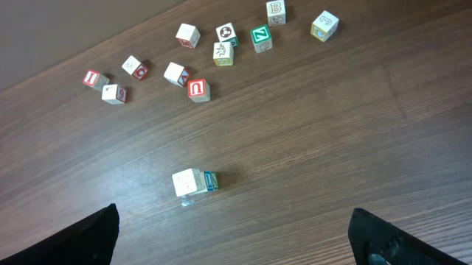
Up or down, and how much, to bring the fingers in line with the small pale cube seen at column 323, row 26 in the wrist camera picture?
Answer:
Viewed through the wrist-mounted camera, the small pale cube seen at column 323, row 26 is displaced vertically from the gripper's boresight by 6.8 cm up.
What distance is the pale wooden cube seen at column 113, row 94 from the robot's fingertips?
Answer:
Straight-line range from the fingertips to the pale wooden cube seen at column 113, row 94: 43.0 cm.
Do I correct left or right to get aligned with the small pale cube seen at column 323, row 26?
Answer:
To reach the small pale cube seen at column 323, row 26, the hand has to go right.
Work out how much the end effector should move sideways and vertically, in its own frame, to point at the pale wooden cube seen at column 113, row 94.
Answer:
The in-plane displacement from the gripper axis to the pale wooden cube seen at column 113, row 94 amounts to 22.7 cm left and 5.0 cm down.
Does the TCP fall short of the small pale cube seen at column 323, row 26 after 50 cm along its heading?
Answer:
no
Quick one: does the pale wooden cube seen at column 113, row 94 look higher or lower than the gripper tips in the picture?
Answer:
The pale wooden cube seen at column 113, row 94 is higher in the picture.
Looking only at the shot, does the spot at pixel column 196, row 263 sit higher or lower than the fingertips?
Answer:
The spot at pixel column 196, row 263 is lower in the shot.
